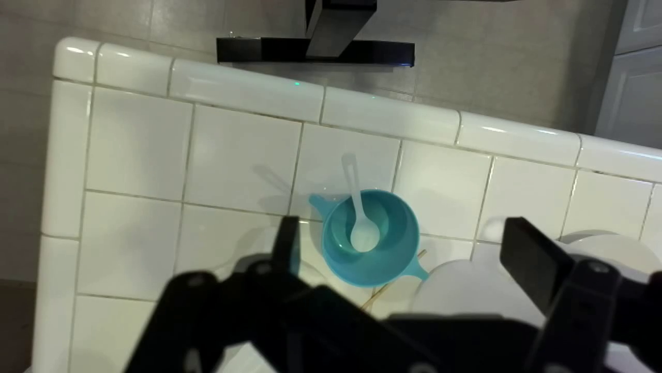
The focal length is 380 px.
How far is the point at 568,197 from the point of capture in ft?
1.50

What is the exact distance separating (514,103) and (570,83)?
0.771 ft

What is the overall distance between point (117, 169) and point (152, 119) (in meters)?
0.06

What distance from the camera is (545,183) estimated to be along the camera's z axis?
17.77 inches

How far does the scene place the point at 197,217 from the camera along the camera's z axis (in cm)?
40.4

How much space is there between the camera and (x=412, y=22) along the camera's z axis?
51.05 inches

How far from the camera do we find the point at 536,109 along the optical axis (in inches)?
56.11

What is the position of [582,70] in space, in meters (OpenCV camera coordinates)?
(0.942, -0.437, 1.430)

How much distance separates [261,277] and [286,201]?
0.30m

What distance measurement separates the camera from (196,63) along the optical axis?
387 mm

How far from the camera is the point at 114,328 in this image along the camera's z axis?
411 millimetres

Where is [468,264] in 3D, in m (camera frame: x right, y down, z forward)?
(0.158, 0.091, 0.441)

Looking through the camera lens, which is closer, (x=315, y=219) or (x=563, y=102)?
(x=315, y=219)

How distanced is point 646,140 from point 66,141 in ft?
4.96

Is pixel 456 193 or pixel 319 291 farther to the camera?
pixel 456 193

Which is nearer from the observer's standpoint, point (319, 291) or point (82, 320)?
point (319, 291)

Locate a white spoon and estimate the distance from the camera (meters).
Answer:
[365, 233], 0.408 meters

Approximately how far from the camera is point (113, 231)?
0.40 metres
